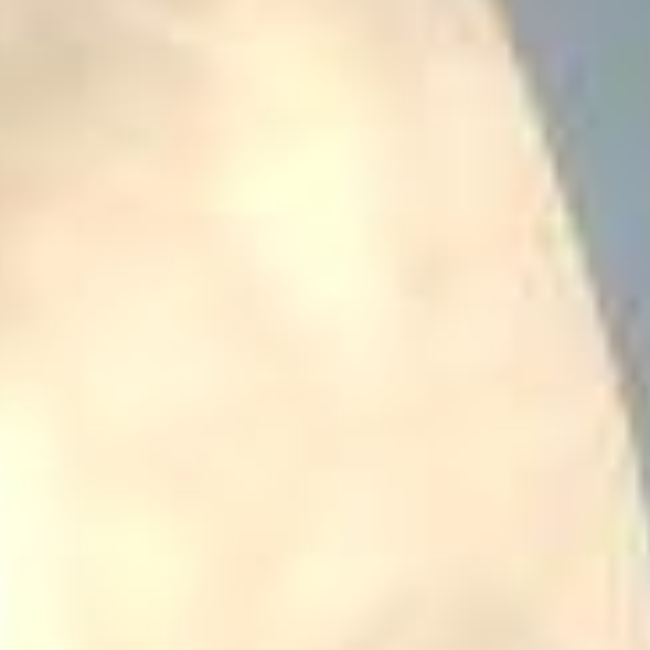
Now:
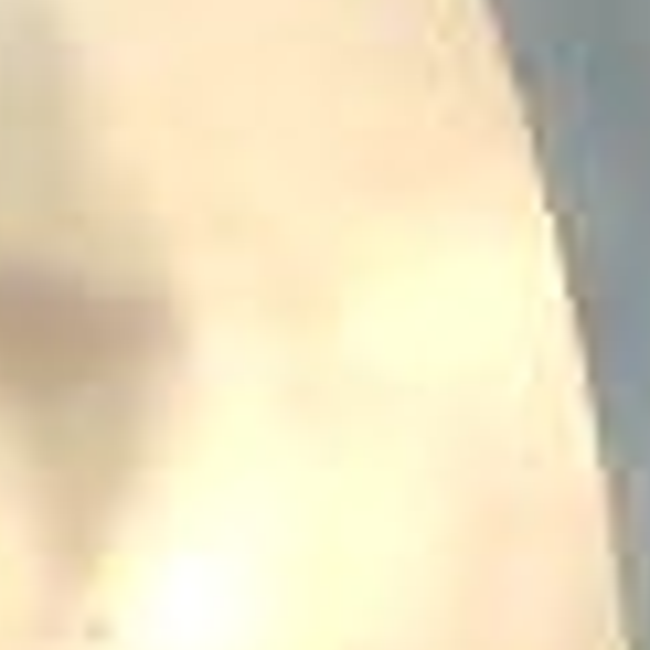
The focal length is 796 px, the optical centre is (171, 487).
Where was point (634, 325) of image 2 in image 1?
hidden
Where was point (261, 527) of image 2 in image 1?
[163, 623]
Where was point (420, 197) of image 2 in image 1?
out of view
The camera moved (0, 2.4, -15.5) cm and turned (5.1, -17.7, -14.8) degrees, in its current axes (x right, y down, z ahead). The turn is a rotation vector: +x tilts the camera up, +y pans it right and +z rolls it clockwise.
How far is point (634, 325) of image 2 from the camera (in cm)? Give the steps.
Match in image 1: hidden, so can't triangulate
Depth ≈ 79.0 cm
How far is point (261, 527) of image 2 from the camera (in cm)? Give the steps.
Match in image 1: (163, 623)
Lens distortion: small
Without the rotation = (163, 623) rotated by (-5.1, 17.7, 14.8) degrees = (369, 730)
Shift in y = 730 - 527 = 203 px
Pixels from centre = 730 - 487 = 243 px
Depth = (focal length · move down - pixels from centre · move ahead) / shift = (796 · 2.4 - 243 · (-15.5)) / 203 = (1910.4 - (-3766.5)) / 203 = 5676.9 / 203 = 28.0 cm
